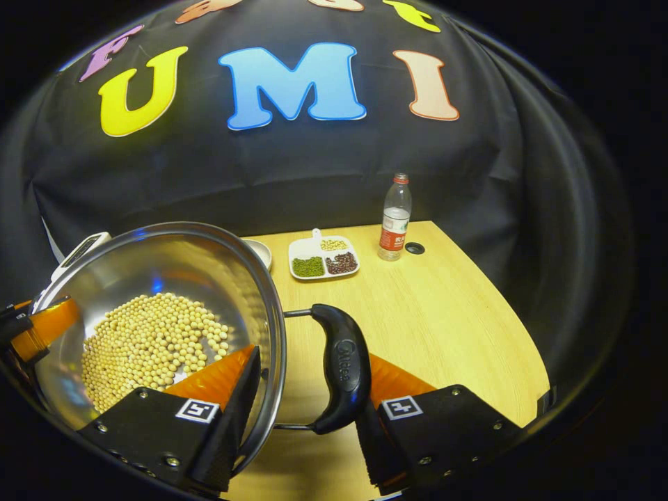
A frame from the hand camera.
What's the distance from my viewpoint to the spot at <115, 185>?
39.1 cm
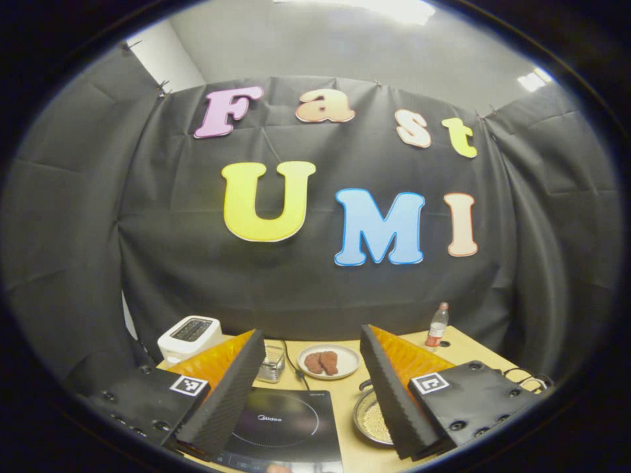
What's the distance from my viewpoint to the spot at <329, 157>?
78.9 cm
